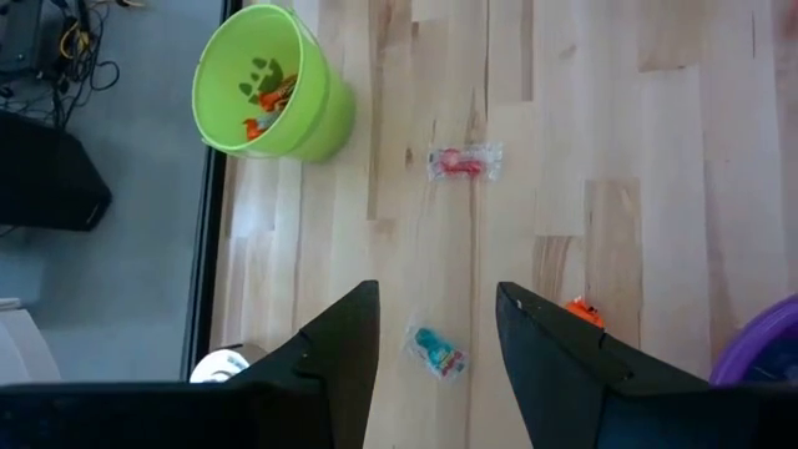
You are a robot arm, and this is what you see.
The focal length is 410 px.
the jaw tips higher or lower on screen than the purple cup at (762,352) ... Higher
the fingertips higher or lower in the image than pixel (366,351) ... Higher
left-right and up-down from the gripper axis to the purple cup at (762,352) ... Right 16.0 cm, down 6.4 cm
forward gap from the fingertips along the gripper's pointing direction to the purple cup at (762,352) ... 6.2 cm
